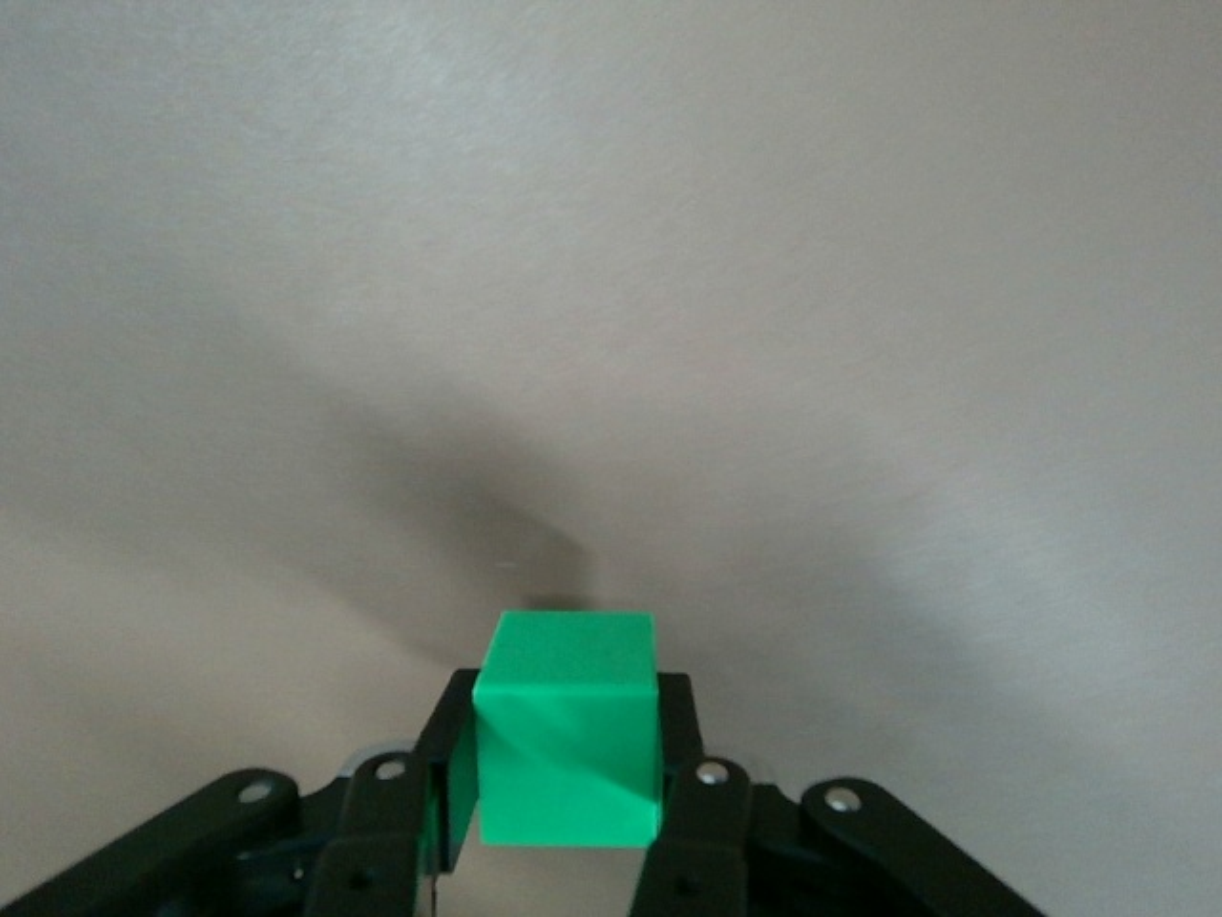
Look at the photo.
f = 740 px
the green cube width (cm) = 3
